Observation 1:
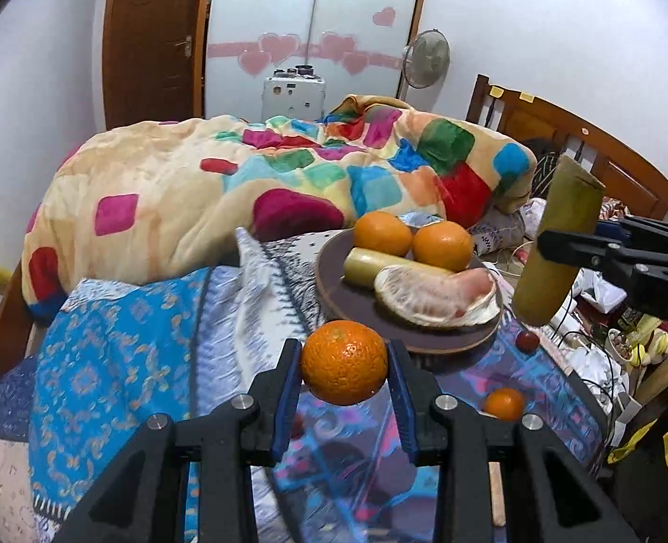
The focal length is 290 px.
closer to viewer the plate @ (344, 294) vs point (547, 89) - the plate @ (344, 294)
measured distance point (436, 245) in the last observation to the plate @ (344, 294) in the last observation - 11 centimetres
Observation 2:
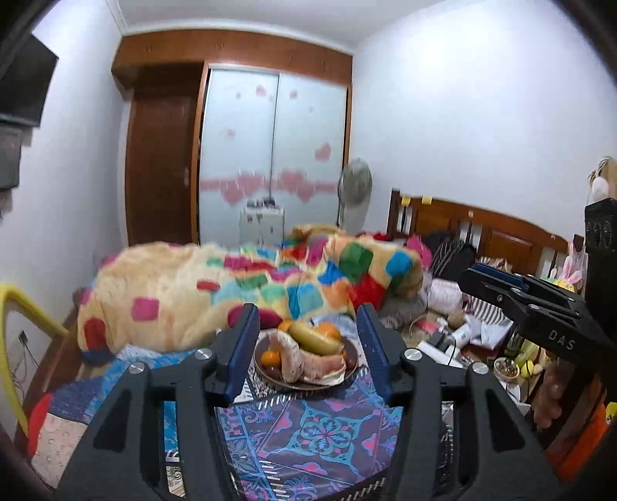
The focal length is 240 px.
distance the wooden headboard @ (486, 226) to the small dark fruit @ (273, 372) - 135 centimetres
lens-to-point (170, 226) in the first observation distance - 42 centimetres
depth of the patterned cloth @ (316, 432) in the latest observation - 26 centimetres
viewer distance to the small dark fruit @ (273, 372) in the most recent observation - 36 centimetres
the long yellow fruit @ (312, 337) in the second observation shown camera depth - 39 centimetres
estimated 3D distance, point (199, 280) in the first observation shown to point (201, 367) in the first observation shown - 8 centimetres
